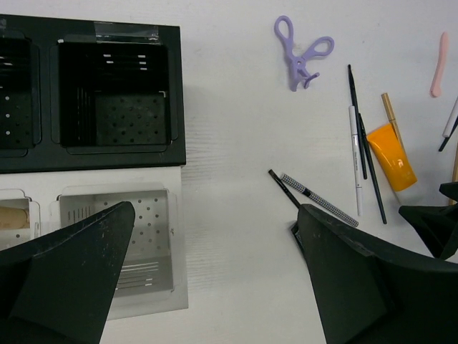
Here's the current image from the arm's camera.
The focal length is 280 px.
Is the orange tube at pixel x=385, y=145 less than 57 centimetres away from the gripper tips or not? yes
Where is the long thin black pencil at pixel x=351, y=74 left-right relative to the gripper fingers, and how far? right by 17.7 centimetres
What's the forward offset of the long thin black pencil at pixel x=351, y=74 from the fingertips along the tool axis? approximately 27.2 centimetres
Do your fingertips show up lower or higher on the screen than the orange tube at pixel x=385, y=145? lower
